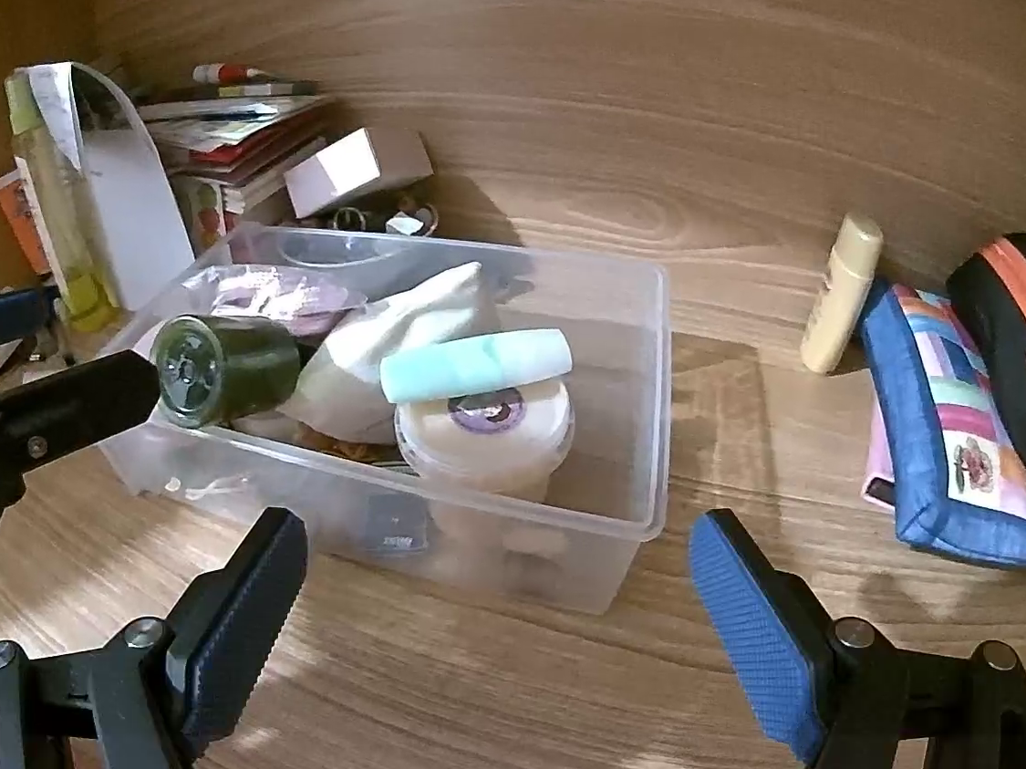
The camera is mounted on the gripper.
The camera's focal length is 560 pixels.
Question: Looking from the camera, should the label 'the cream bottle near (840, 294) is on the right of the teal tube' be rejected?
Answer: no

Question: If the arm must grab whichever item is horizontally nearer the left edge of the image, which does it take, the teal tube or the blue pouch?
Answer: the teal tube

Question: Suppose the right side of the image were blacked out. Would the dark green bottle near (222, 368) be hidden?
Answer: no

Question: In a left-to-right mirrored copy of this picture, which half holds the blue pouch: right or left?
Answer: left

